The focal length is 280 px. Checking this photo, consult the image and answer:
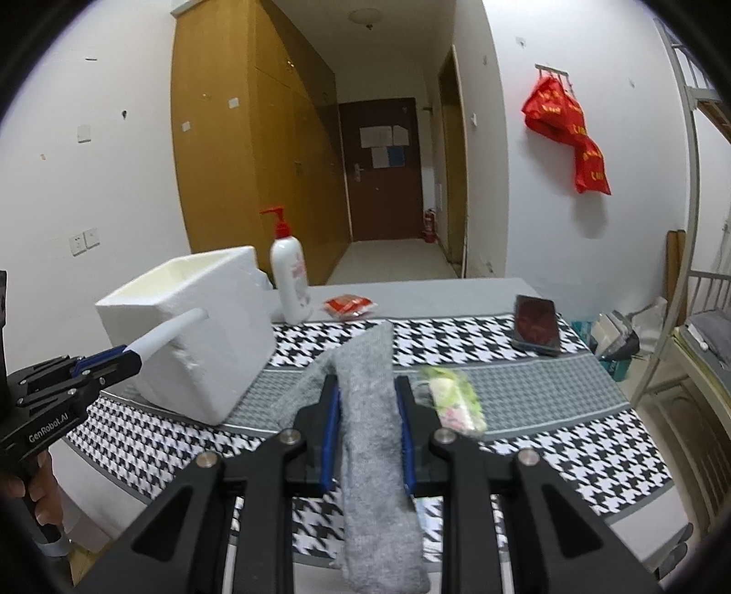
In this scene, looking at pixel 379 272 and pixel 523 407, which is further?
pixel 379 272

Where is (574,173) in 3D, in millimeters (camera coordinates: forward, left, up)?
(984, -1038, 687)

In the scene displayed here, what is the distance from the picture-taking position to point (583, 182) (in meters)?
0.936

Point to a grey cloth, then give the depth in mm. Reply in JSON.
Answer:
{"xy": [373, 425], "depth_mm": 90}

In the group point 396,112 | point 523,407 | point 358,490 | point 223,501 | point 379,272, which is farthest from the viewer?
point 396,112

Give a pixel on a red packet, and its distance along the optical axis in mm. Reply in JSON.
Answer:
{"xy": [350, 305], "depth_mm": 465}

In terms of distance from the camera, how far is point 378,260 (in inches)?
123.78

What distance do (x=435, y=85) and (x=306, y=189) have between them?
6.282 feet

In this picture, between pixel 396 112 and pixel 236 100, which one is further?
pixel 396 112

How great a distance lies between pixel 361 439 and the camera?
90 millimetres

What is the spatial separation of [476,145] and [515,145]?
1.836ft

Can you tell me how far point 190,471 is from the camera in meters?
0.057

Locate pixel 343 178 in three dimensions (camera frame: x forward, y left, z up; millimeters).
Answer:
(3526, 314, 1809)

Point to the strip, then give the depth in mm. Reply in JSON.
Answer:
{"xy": [166, 331], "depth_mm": 179}

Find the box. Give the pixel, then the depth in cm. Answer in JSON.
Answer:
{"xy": [192, 334], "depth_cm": 23.8}

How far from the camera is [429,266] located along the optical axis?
286.0cm

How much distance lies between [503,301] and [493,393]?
246 mm

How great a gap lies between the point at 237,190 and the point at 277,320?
1220 millimetres

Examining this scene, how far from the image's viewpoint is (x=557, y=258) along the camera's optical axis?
47.47 inches

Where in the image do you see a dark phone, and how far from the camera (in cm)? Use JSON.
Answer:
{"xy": [537, 323], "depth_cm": 37.7}

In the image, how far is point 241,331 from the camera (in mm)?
320

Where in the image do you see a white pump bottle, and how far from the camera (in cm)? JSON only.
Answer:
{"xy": [289, 279], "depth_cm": 43.4}

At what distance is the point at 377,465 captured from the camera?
85 mm
